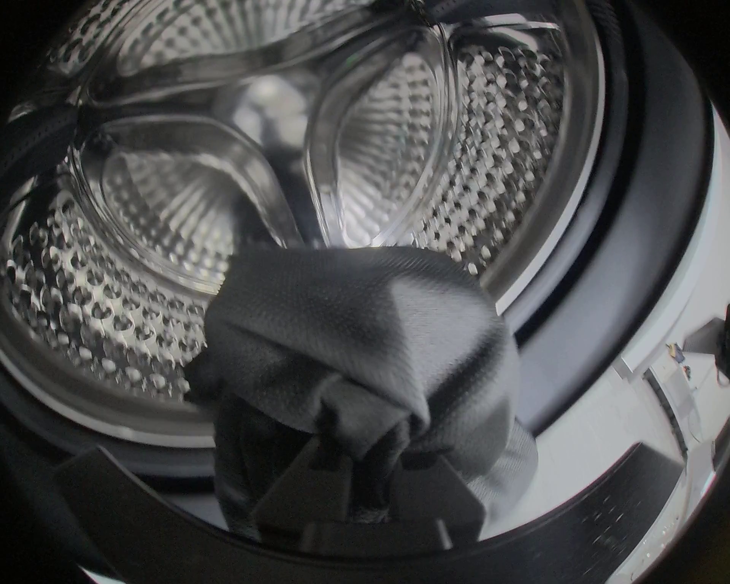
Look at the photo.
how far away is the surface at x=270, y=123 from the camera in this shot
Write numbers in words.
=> fifteen centimetres
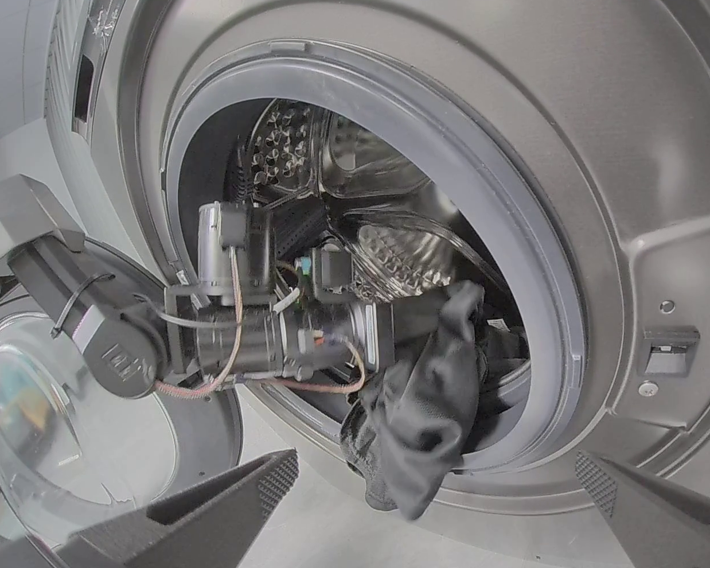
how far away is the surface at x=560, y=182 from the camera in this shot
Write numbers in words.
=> seven centimetres
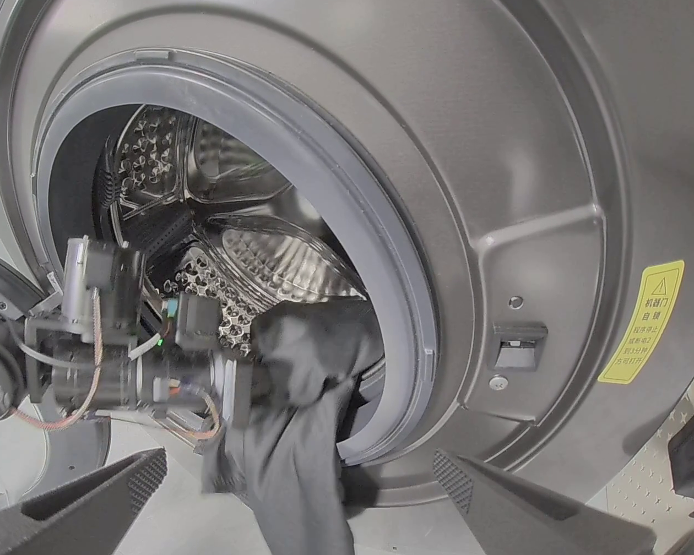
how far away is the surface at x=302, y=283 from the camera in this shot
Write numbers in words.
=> fifty-two centimetres
